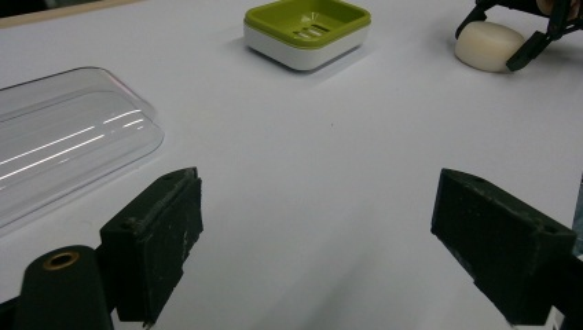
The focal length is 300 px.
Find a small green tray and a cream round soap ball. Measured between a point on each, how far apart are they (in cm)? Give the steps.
Small green tray: at (307, 24), depth ≈ 36.4 cm
Cream round soap ball: at (488, 44), depth ≈ 33.1 cm
Gap across the image ≈ 20.5 cm
Depth gap = 36.4 - 33.1 = 3.3 cm
Distance = √(gap across the image² + depth gap²) = √(20.5² + 3.3²) = 20.8 cm
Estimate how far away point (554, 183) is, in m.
0.235
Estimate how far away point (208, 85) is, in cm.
27.6
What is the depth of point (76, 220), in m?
0.172
